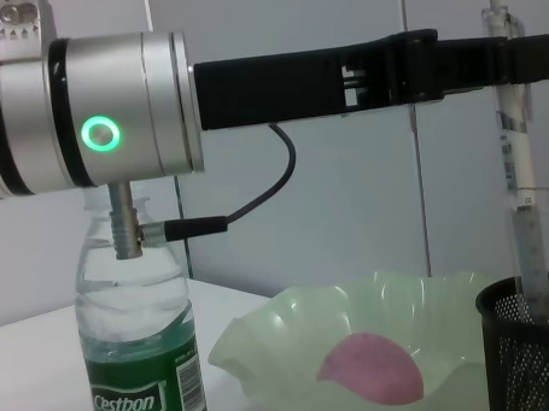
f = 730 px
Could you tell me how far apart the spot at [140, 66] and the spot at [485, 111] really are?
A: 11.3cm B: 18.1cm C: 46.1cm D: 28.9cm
D
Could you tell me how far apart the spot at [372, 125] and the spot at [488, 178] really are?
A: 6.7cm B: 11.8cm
B
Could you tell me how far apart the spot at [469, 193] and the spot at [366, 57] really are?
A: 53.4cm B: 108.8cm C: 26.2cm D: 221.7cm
C
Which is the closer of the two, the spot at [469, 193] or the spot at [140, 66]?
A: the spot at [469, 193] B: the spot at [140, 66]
B
